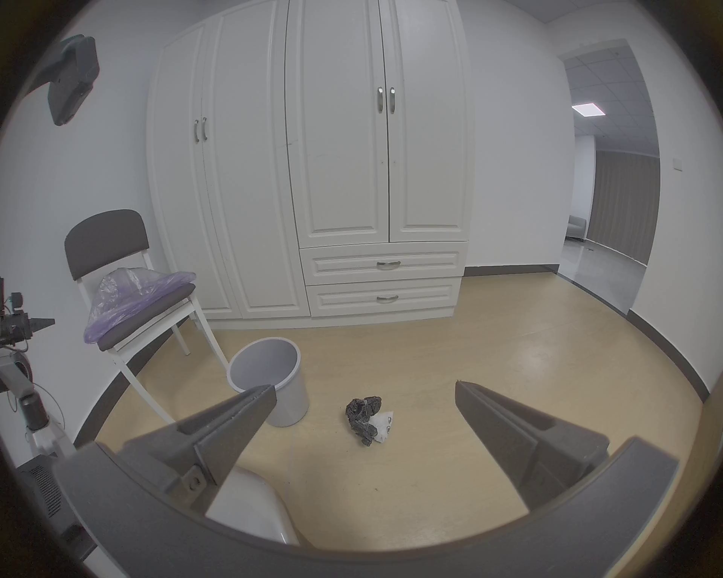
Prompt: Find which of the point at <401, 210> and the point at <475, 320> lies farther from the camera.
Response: The point at <475, 320>.

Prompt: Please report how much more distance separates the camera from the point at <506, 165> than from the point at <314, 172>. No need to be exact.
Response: Approx. 46 centimetres.

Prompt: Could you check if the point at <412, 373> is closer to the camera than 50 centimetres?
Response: No.

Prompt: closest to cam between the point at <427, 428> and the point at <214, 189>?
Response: The point at <427, 428>.

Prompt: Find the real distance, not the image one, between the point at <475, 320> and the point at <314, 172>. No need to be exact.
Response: Approx. 112 centimetres.

